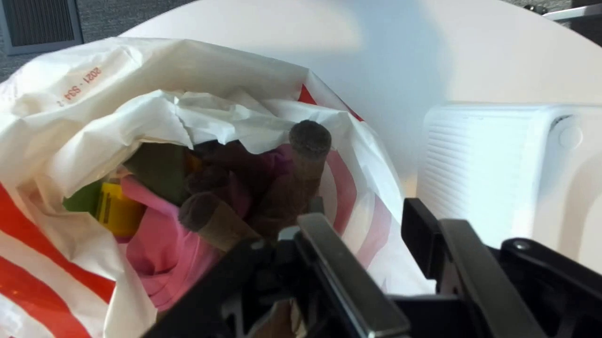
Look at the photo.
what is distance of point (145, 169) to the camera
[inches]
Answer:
11.2 in
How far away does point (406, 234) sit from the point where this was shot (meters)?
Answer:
0.167 m
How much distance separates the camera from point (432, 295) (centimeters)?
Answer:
9.7 cm
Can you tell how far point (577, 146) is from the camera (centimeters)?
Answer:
19.2 cm
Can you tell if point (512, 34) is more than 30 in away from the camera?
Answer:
no
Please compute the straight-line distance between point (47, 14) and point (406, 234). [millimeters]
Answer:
1354 mm
